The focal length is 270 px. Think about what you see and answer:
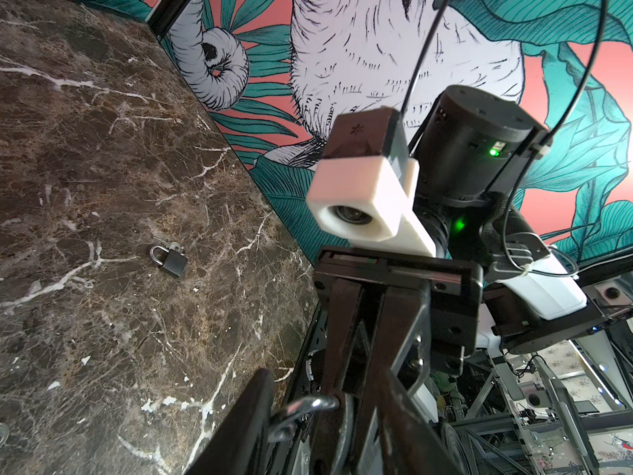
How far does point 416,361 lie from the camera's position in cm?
15.1

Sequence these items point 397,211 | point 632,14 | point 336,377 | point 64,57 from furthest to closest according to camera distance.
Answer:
point 632,14 > point 64,57 > point 336,377 > point 397,211

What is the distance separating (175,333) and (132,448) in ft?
0.377

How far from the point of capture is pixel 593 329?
435mm

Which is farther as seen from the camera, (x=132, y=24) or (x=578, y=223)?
(x=578, y=223)

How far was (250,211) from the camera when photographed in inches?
23.81

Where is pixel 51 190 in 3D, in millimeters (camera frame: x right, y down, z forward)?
(-309, -52, 313)

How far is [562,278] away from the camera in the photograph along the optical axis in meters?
0.321

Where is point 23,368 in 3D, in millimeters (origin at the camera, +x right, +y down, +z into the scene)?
(-260, 108, 243)

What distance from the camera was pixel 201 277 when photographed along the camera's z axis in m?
0.430

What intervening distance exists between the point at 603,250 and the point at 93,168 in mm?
1019

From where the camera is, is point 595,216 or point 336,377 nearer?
point 336,377

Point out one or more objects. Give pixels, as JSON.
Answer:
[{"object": "shackle", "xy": [301, 407]}]

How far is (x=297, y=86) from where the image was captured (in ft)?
2.052

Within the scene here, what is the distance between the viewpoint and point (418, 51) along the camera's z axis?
53.6 cm

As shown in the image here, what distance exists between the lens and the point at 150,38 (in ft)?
1.871

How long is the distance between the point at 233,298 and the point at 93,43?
1.531 ft

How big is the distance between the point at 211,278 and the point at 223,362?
0.123 meters
